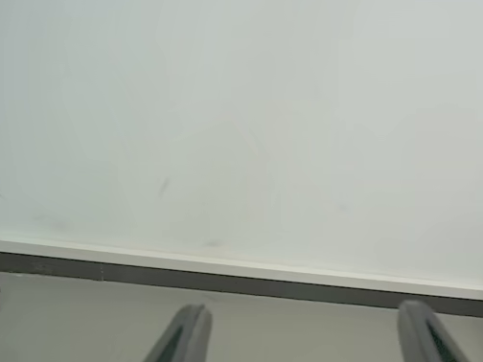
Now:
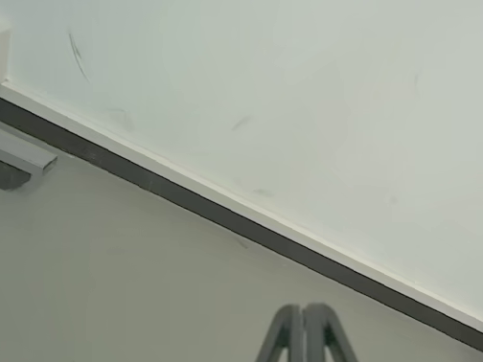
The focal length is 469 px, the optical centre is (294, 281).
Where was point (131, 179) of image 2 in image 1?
[84, 275]
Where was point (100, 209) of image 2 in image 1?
[61, 316]
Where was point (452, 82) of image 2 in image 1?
[350, 74]
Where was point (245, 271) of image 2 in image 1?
[223, 325]
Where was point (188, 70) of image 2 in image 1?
[95, 155]
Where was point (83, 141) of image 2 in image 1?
[25, 256]
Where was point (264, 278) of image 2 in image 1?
[244, 324]
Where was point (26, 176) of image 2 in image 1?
out of view
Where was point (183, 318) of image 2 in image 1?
out of view
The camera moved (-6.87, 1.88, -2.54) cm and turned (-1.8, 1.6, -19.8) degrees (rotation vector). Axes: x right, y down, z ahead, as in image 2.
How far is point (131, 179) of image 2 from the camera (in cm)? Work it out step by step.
Same point in image 1: (84, 275)
Lens distortion: small
With the camera's turn undone = (84, 275) rotated by (1.8, -1.6, 19.8) degrees = (85, 186)
Disparity in x = 85 - 131 = -46 px
Pixels from centre = 85 - 294 = -209 px
Depth = (focal length · move right - pixels from centre · move ahead) / disparity = (469 · (-6.87) - (-209) · (-2.54)) / (-46) = (-3222.03 - 530.86) / (-46) = -3752.89 / (-46) = 81.6 cm
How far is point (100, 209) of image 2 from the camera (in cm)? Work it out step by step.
Same point in image 1: (61, 316)
Lens distortion: small
With the camera's turn undone = (61, 316) rotated by (1.8, -1.6, 19.8) degrees = (49, 217)
Disparity in x = 49 - 100 = -51 px
Pixels from centre = 49 - 294 = -245 px
Depth = (focal length · move right - pixels from centre · move ahead) / disparity = (469 · (-6.87) - (-245) · (-2.54)) / (-51) = (-3222.03 - 622.3) / (-51) = -3844.33 / (-51) = 75.4 cm
